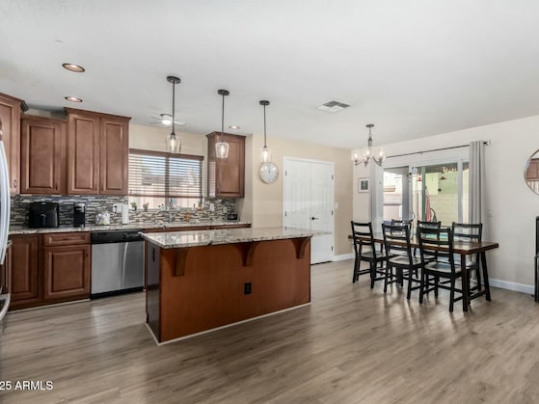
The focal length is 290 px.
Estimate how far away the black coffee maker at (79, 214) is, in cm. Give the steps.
Endpoints: (79, 202), (79, 226)
Physical span ≈ 33.1 cm
Apparent span = 226 − 202 = 24 px
Distance from the camera = focal length × physical span / apparent span = 290 × 33.1 / 24 = 400.0 cm
